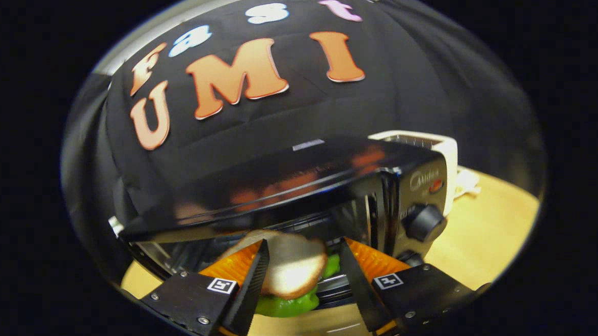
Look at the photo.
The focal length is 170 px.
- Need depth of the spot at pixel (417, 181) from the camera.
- ~79 millimetres.
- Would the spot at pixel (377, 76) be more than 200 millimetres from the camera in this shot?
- Yes.
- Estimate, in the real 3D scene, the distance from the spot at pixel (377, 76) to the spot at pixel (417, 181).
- ~638 millimetres.
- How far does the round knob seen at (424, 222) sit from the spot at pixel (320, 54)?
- ~642 millimetres.
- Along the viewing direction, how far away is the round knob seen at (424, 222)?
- ~81 millimetres.
